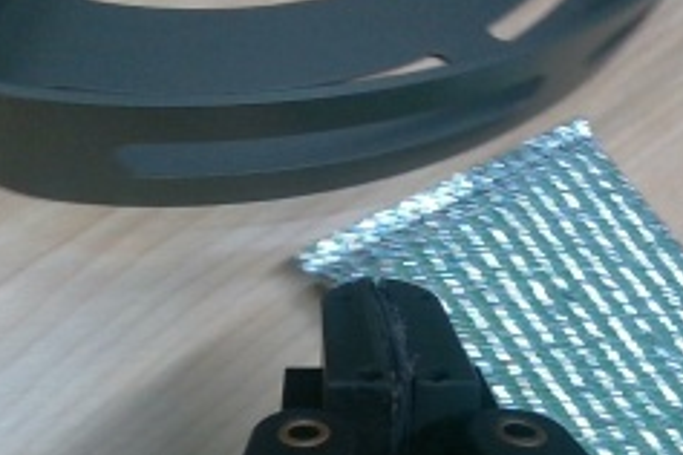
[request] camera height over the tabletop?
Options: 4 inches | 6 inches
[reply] 6 inches
